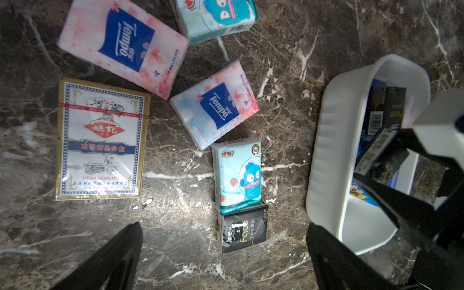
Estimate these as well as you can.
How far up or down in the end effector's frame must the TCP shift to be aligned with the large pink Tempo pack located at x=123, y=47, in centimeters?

9.1 cm up

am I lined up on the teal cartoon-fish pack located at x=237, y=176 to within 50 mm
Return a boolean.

True

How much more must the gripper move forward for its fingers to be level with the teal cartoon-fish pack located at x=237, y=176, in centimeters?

7.5 cm

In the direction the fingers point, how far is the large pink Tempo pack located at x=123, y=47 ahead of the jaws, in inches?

2.8 in

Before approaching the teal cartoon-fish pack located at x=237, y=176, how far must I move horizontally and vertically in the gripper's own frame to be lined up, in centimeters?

1.0 cm right; 2.0 cm down

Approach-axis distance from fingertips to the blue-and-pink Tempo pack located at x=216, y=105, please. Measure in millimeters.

87 mm

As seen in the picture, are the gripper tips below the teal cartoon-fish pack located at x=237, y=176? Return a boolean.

True

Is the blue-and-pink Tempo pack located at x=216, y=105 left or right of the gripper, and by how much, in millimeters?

11 mm left

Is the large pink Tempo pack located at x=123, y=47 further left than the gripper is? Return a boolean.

True

